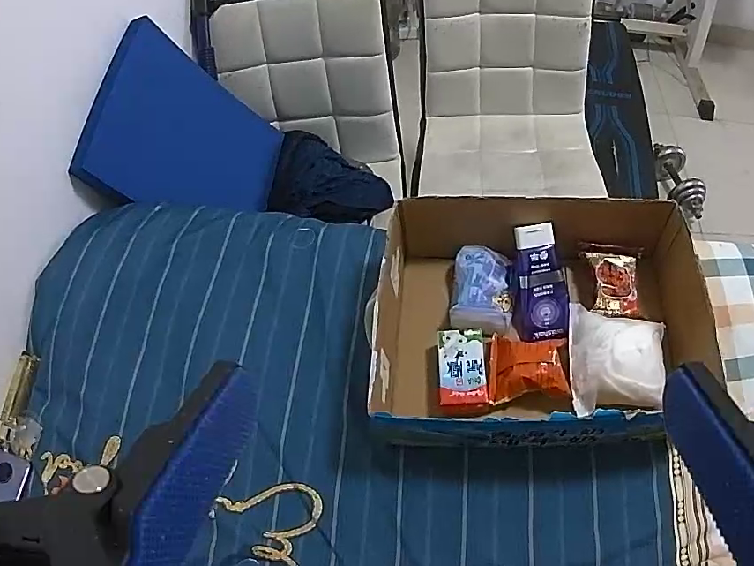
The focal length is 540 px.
<question>Considering the location of the dark blue carton located at <538, 286>, what displacement along the camera's left/right, up/down and forward/back would the small milk carton located at <459, 367> need to reach it? In millimeters, please.</question>
<answer>90 millimetres right / 78 millimetres up / 57 millimetres forward</answer>
<question>Someone wants to drag the blue pouch to the red snack packet located at <612, 283>. Do they drag it right or left in the picture?</question>
<answer>right</answer>
<question>right or left: where does the blue striped cover located at <206, 317> have to go to get to the red snack packet located at <612, 283>?</question>
<answer>right</answer>
<question>In the photo, does the small milk carton located at <459, 367> lie right or left of the white bag located at <616, 365>?</question>
<answer>left</answer>
<question>Is the blue pouch narrow enough for the fingers, given they open to 40 millimetres? (yes/no)</question>
<answer>no</answer>
